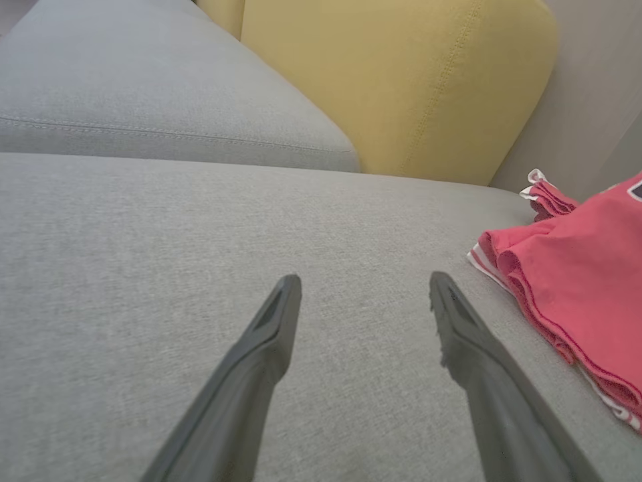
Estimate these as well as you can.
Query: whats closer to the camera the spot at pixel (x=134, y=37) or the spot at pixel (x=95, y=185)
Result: the spot at pixel (x=95, y=185)
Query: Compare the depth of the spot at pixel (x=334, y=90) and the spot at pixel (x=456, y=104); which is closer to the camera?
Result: the spot at pixel (x=456, y=104)
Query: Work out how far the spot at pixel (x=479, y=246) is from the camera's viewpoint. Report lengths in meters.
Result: 0.266 m
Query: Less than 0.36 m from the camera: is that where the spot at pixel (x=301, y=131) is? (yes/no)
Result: no
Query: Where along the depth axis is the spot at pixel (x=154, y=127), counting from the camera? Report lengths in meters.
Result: 0.448 m
